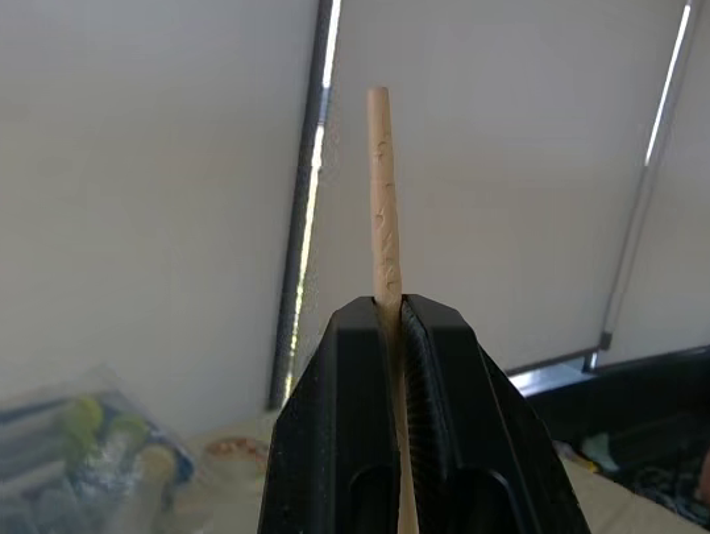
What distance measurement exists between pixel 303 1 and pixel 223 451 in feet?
2.175

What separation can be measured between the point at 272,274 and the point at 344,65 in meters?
0.385

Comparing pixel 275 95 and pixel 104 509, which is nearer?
pixel 104 509

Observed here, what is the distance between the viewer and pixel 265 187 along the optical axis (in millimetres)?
851

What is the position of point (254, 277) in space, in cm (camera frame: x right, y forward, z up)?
(-17.0, 88.2, -1.8)

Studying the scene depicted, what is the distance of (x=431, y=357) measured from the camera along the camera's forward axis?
0.073 m

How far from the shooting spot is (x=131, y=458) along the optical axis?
0.420 meters

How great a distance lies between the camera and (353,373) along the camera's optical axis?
69mm

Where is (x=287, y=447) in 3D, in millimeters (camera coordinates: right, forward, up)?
(-8, 64, -23)

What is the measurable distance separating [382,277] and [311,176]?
83.0 centimetres

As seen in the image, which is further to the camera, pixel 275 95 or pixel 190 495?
pixel 275 95

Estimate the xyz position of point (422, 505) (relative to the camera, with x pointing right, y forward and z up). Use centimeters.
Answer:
(0.9, 7.1, -3.3)

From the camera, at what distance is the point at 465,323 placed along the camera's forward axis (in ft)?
0.261

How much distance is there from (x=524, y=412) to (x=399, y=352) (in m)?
0.027

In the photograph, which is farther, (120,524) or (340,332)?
(120,524)

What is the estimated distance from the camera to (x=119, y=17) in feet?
2.112

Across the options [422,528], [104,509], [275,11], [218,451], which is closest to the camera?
[422,528]

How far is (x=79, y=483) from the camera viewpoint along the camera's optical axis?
1.220ft

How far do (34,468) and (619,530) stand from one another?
22.84 inches

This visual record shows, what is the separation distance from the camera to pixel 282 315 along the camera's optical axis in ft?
3.099

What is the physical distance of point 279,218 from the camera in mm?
886

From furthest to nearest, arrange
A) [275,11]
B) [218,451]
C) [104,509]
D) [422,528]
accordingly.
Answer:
[275,11] > [218,451] > [104,509] > [422,528]

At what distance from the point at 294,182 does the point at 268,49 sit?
0.697 feet
